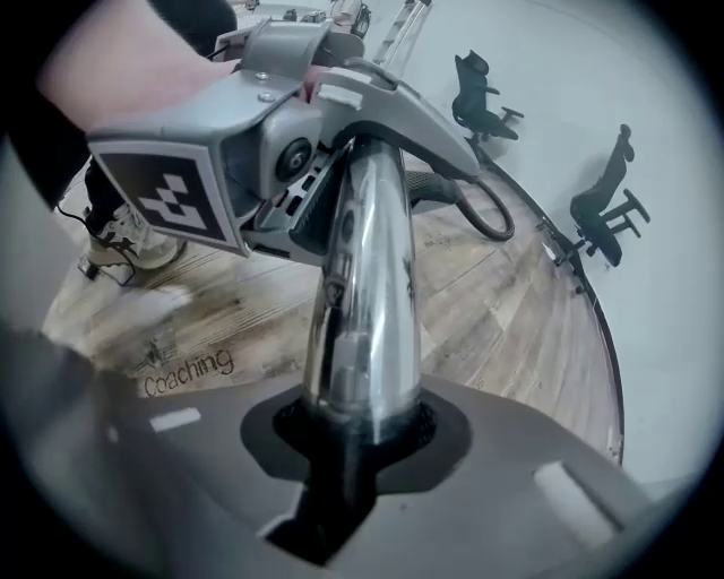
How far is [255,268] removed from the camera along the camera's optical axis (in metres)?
0.305

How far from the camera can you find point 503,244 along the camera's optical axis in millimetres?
622

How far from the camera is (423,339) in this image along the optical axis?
320 millimetres

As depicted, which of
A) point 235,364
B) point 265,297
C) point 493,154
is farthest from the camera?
point 493,154

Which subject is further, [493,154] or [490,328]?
[493,154]

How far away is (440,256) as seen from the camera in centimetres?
45.3

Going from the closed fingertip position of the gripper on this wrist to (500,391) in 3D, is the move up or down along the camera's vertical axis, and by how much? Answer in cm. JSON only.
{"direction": "down", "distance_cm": 20.4}

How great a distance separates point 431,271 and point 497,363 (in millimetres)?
285

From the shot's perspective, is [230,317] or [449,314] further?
[449,314]

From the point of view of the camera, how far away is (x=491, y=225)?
674mm

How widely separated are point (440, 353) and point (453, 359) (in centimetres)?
3.4

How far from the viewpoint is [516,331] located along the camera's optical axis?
39.5cm

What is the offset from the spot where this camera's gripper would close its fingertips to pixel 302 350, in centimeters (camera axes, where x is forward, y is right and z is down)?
(15.2, -8.9, 5.6)

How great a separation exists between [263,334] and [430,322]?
0.322m

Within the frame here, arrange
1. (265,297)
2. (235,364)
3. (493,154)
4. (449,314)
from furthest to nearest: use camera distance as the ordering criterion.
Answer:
(493,154)
(449,314)
(265,297)
(235,364)

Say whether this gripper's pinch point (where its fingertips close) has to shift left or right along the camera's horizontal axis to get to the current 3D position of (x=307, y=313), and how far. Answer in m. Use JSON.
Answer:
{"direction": "left", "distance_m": 0.089}

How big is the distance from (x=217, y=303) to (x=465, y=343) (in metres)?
0.511

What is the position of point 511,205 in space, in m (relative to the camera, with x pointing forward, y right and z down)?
(1.029, 1.192, -0.619)

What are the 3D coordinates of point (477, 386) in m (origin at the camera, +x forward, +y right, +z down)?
(0.294, 0.250, 0.223)

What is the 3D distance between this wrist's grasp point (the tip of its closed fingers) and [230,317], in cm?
26.8

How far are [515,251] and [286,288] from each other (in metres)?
0.928

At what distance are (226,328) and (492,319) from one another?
1.983 feet

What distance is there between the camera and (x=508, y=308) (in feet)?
1.417

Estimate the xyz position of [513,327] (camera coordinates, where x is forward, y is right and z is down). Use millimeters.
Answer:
(400, 446, 131)

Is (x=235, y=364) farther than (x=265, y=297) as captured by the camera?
No

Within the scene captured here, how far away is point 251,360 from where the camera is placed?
234 millimetres

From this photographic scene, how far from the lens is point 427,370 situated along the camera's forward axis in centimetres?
29.1
